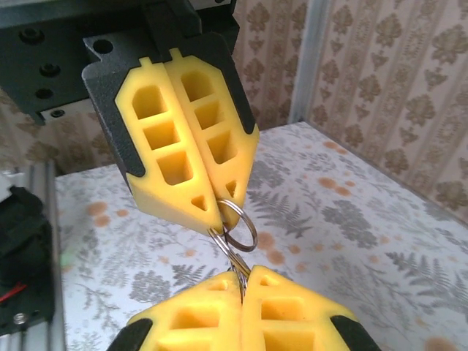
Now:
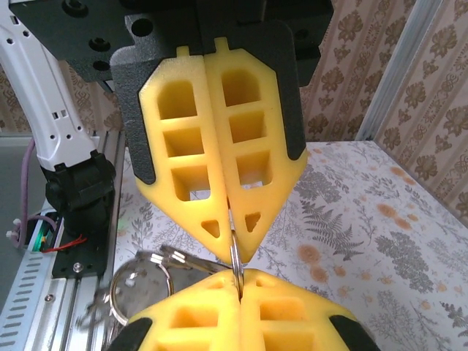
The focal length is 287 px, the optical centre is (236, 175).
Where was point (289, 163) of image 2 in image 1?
moved
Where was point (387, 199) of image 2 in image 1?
[326, 172]
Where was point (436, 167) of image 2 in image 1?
[362, 133]
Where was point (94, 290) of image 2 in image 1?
[45, 338]
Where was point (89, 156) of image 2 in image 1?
[10, 194]
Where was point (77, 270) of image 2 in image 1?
[19, 321]
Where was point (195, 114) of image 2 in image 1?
moved
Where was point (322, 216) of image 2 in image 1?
[269, 202]
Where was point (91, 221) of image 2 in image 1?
[26, 265]
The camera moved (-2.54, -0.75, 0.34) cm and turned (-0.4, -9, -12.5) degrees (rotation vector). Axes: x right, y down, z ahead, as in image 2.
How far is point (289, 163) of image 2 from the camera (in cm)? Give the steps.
Match in image 1: it moved, so can't triangulate
Depth by eye ≈ 8.4 cm
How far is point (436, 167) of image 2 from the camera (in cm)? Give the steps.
Match in image 1: (362, 133)
Lens distortion: small
Corrected for the turn = (362, 133) rotated by (0.4, 9, 12.5) degrees = (427, 163)
Parallax in x = 427 − 436 = -9 px, too small to triangulate
Depth by eye ≈ 71.3 cm
